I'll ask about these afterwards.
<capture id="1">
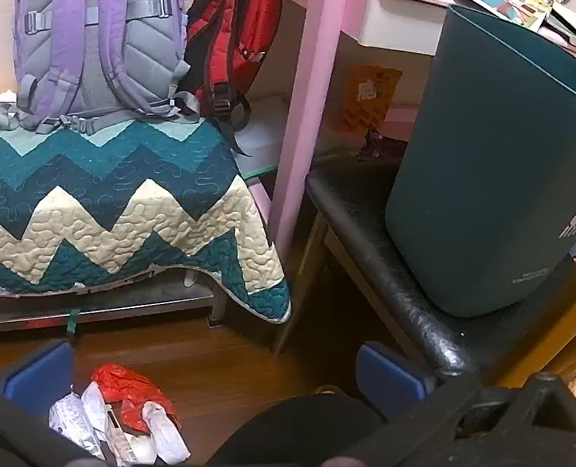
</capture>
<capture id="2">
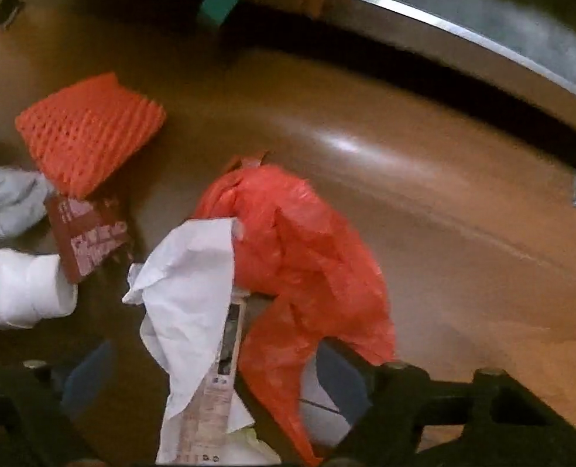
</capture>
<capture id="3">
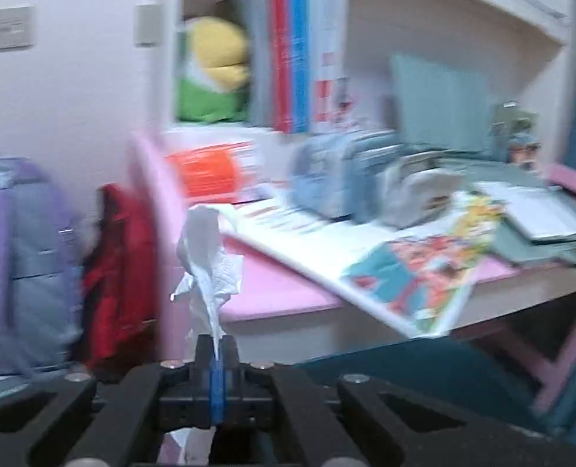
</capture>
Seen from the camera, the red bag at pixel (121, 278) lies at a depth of 657 mm.
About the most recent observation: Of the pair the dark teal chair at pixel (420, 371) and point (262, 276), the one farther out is point (262, 276).
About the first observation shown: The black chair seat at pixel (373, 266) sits 523 mm from the camera.
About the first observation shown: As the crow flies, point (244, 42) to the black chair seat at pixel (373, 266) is 469 mm.
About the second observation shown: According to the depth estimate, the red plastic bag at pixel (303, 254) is 227 mm from the camera.
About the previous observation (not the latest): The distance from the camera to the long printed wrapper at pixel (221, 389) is 234 mm.
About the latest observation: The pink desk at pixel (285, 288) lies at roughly 426 mm from the camera.
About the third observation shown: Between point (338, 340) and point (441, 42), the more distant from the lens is point (441, 42).
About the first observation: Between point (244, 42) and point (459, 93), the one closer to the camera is point (459, 93).
